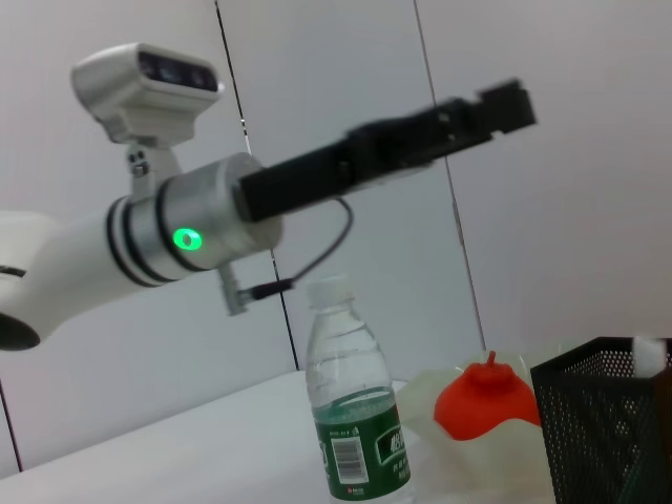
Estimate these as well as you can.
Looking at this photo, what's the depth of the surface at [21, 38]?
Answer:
About 82.4 centimetres from the camera.
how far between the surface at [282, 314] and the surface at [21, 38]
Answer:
The distance is about 52.0 centimetres.
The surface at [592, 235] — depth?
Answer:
Roughly 56.1 centimetres from the viewpoint.
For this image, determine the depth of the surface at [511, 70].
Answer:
I'd estimate 59.2 centimetres.
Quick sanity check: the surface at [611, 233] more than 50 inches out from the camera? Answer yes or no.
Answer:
No.
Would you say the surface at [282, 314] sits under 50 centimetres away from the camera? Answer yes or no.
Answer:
No.
